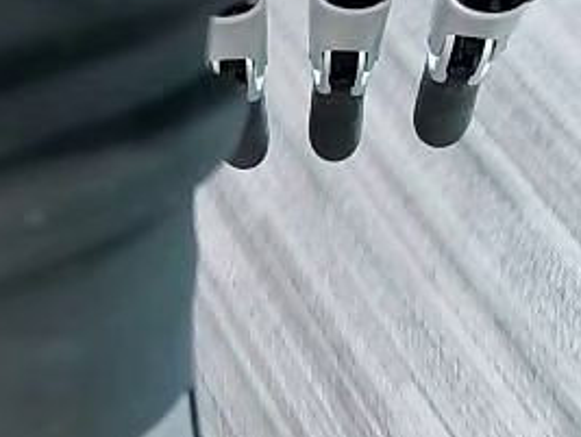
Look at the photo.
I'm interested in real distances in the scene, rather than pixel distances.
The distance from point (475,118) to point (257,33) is 514mm.
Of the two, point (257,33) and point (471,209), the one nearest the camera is point (257,33).
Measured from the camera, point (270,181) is 665mm away.
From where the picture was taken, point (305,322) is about 618mm away.
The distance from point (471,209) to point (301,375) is 218mm.
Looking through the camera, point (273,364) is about 616mm away.
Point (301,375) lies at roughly 606mm from the camera.
